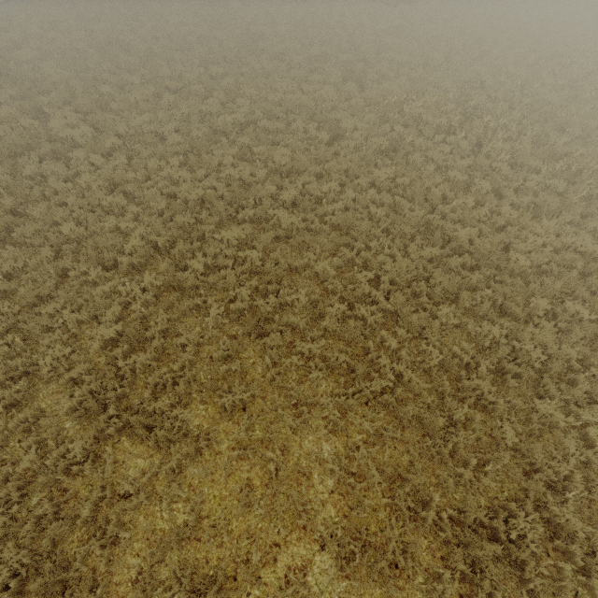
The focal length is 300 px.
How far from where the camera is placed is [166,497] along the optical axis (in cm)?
511

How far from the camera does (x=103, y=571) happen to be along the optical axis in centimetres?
454

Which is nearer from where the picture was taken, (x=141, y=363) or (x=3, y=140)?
(x=141, y=363)

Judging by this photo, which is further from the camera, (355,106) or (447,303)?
(355,106)

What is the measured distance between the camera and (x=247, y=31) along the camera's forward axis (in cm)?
2086

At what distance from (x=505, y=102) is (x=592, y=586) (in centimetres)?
1820

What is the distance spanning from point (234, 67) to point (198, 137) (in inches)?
278

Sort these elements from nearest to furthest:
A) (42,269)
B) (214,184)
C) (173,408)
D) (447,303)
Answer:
(173,408)
(447,303)
(42,269)
(214,184)

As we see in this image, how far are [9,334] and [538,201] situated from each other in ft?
49.4

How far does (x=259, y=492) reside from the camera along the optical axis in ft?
17.0

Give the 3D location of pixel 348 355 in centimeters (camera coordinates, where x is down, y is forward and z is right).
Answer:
(123, 652, 109)

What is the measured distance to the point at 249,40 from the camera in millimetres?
19219

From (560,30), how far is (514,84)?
14.6 metres

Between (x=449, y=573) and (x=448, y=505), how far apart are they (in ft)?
3.08

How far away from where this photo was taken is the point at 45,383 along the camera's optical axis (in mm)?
6078

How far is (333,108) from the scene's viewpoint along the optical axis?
46.3ft

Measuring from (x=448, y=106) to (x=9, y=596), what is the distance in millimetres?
19381

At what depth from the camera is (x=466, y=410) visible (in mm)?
5637

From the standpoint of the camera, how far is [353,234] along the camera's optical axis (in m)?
8.51

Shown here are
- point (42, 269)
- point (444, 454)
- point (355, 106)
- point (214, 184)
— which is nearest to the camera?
point (444, 454)

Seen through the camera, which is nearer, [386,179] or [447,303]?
[447,303]
